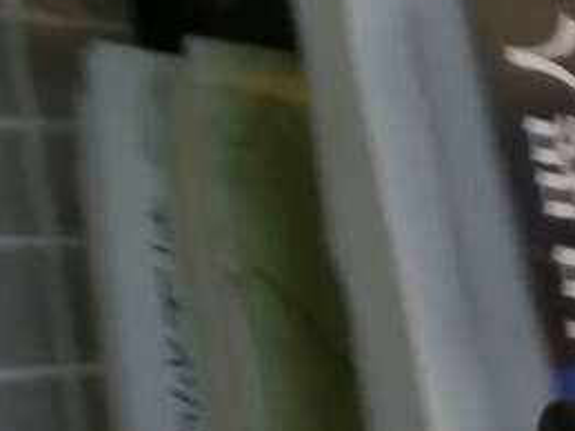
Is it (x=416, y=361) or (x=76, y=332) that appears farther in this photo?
(x=76, y=332)

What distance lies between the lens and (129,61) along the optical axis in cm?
36.3

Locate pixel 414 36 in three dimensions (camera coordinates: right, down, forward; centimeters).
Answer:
(3.2, -4.6, 35.2)

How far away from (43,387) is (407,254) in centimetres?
12.7

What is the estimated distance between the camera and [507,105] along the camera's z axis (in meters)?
0.354

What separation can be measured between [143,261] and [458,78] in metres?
0.093

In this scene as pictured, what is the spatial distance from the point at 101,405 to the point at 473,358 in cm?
12.7

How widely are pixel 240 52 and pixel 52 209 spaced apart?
8.8 centimetres

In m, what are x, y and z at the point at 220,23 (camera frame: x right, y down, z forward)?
(-0.021, -0.061, 0.421)

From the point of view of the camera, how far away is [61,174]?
42.3 centimetres

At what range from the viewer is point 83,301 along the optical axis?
1.330 feet

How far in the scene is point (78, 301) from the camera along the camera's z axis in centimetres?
40.4

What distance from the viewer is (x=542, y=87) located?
0.365 metres

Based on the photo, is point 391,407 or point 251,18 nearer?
point 391,407

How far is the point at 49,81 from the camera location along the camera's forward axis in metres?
0.437

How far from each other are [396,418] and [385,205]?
0.161 feet

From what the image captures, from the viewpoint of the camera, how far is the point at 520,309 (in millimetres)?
324

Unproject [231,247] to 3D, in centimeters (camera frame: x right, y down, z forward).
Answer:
(-1.4, 0.8, 33.7)

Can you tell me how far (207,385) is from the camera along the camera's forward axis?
0.334 metres
